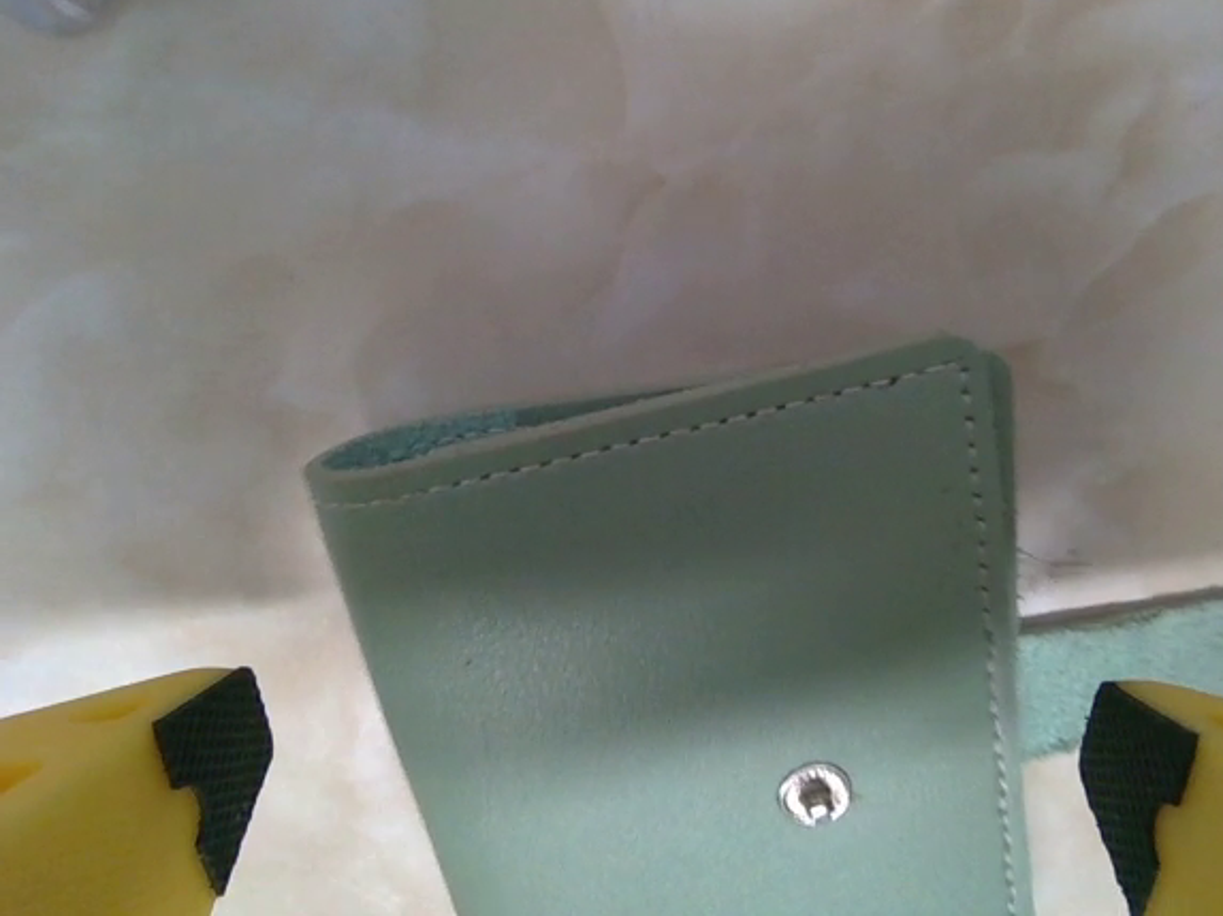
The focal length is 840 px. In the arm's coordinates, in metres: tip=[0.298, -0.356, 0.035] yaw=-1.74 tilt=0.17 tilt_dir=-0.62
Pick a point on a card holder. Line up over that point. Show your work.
Card holder: pixel (705, 639)
Spot straight below the gripper: (674, 706)
Offset right in the picture ≈ 0.004 m
Offset up in the picture ≈ 0.009 m
Picture right, in the arm's axes = (cos(yaw), sin(yaw)) = (cos(-1.74), sin(-1.74)) = (-0.168, -0.986)
Picture up, in the arm's axes = (-sin(yaw), cos(yaw)) = (0.986, -0.168)
Move = offset right × picture right + offset up × picture up = 0.004 × (-0.168, -0.986) + 0.009 × (0.986, -0.168) = (0.008, -0.005) m
New position = tip + move = (0.298, -0.356) + (0.008, -0.005) = (0.306, -0.361) m
Distance to move = √(0.008² + (-0.005)²) = 0.009 m
Lined up already (within 0.02 m)? 0.009 < 0.02, so yes
